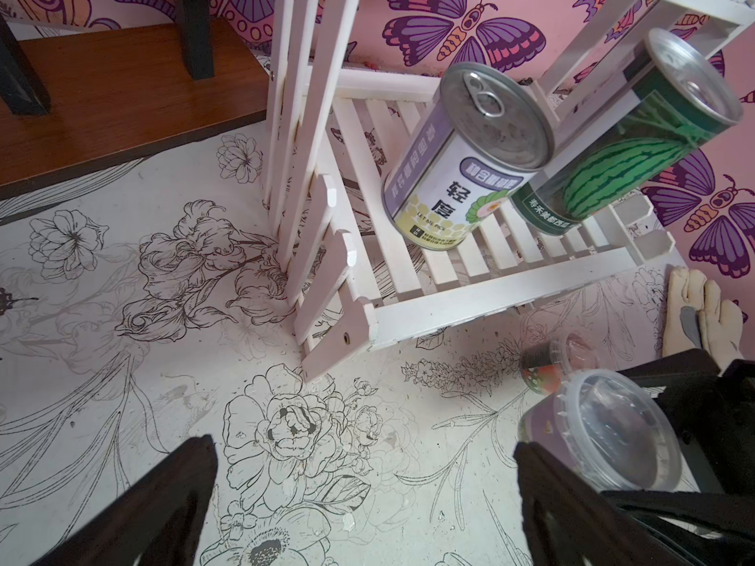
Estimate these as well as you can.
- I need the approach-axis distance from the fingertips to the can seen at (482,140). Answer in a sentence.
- The forward distance from the fingertips along the approach axis to the can seen at (482,140) is 11.4 centimetres.
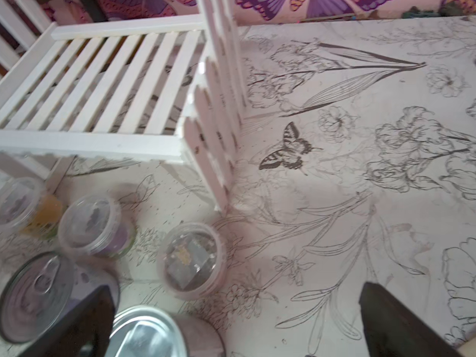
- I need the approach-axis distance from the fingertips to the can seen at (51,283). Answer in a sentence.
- The forward distance from the fingertips along the approach axis to the can seen at (51,283) is 10.6 centimetres.
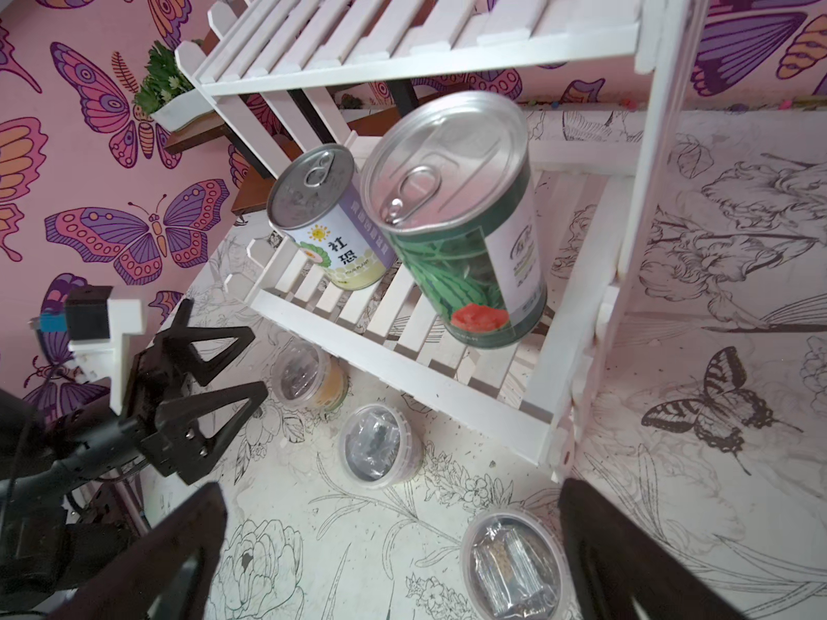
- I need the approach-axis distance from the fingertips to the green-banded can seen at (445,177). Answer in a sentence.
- The forward distance from the fingertips along the approach axis to the green-banded can seen at (445,177) is 9.4 centimetres.
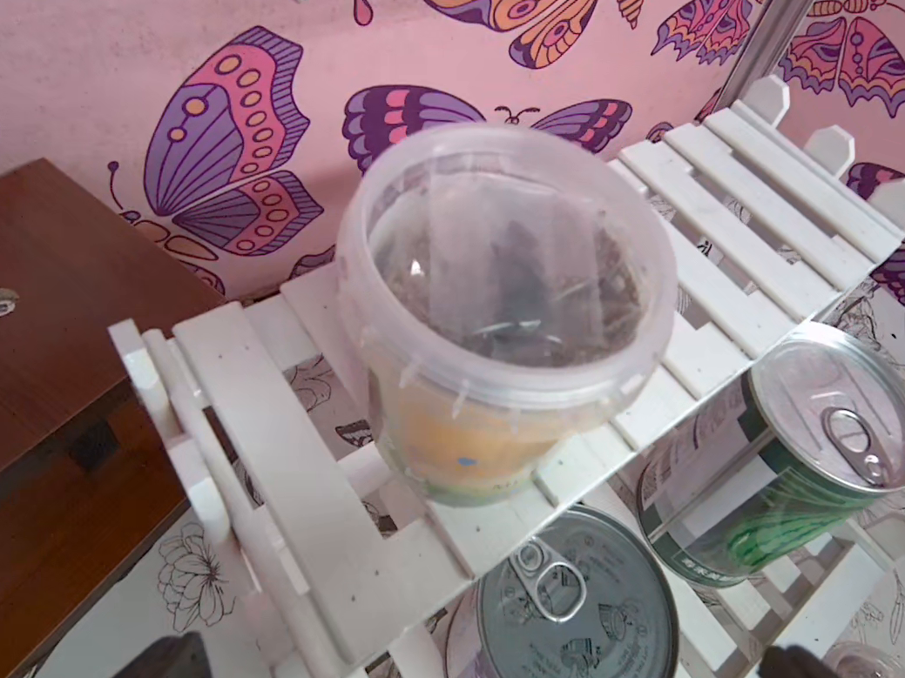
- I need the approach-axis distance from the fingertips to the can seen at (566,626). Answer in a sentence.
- The forward distance from the fingertips along the approach axis to the can seen at (566,626) is 7.9 centimetres.
